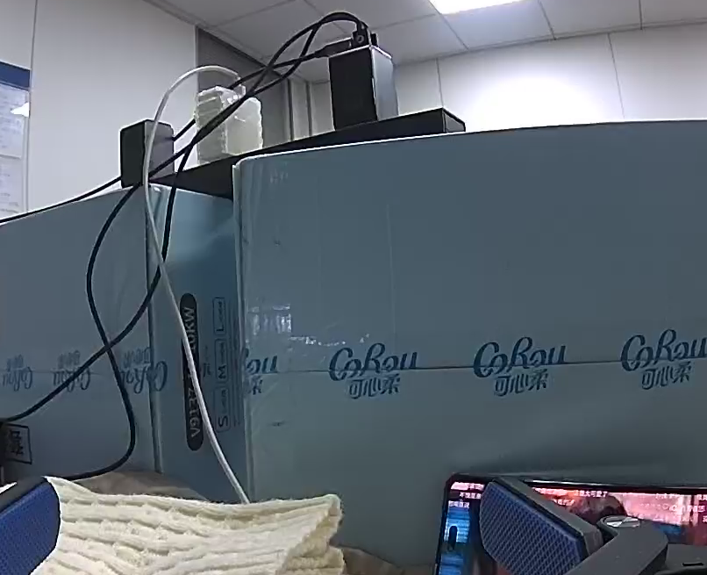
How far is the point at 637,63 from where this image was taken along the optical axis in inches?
140.16

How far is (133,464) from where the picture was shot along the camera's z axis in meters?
0.446

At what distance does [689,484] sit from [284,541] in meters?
0.214

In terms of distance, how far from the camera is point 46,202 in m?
2.524

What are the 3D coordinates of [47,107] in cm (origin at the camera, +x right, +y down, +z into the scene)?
(-130.2, -80.1, 254.1)

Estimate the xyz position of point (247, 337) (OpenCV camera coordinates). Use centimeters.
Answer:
(-6.6, 3.1, 40.3)

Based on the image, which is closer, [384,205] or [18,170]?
[384,205]

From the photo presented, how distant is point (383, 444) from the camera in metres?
0.379

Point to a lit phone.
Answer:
(621, 504)

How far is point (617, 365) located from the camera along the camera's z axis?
1.148 feet

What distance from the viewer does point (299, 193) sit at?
400mm

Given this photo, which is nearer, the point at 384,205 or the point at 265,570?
the point at 265,570

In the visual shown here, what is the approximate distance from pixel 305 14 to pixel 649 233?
3.562m

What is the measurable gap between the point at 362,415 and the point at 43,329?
296 millimetres

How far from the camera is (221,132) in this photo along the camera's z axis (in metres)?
0.500

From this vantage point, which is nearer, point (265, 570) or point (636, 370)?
point (265, 570)

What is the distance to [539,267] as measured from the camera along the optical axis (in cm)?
36.4

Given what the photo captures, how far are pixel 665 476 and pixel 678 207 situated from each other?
15.4 cm
